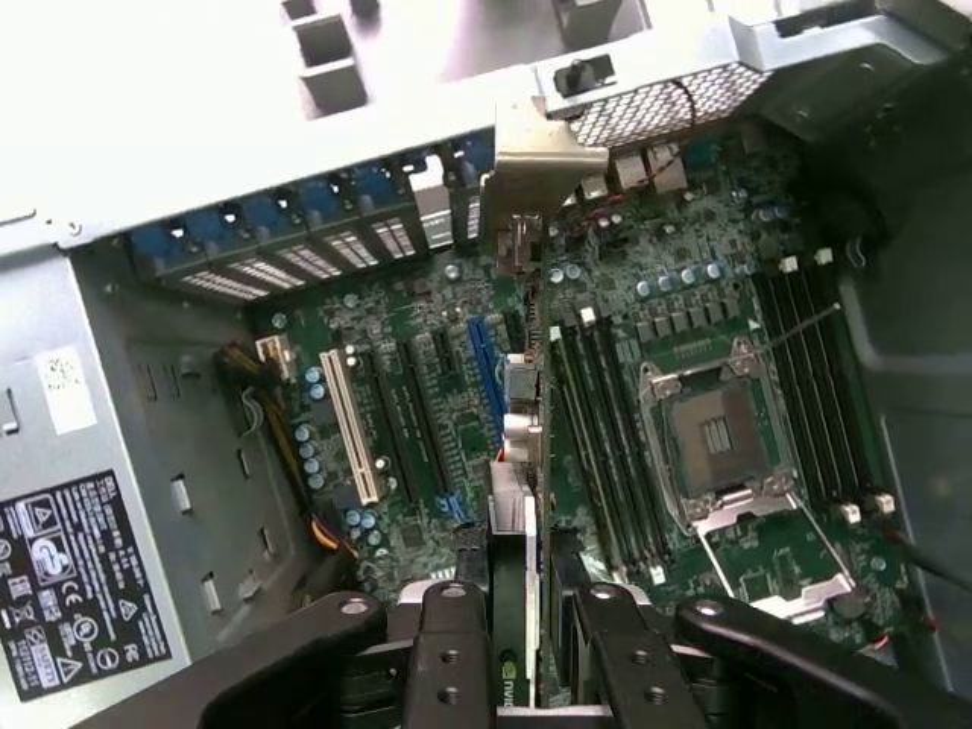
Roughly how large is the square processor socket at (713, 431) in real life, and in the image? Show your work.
Actual size ~ 5.6 cm
Opposite edges: (703, 392), (727, 486)
Size in pixels = sqrt((727 - 703)**2 + (486 - 392)**2) = 97 px
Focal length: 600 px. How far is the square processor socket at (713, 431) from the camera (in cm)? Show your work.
Depth = focal length * actual size / size in pixels = 600 * 5.6 / 97 = 34.6 cm
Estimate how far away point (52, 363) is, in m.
0.190
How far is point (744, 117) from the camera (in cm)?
31.1
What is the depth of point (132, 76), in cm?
34.8
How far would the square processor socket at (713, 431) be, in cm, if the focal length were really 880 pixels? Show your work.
Depth = focal length * actual size / size in pixels = 880 * 5.6 / 97 = 50.8 cm
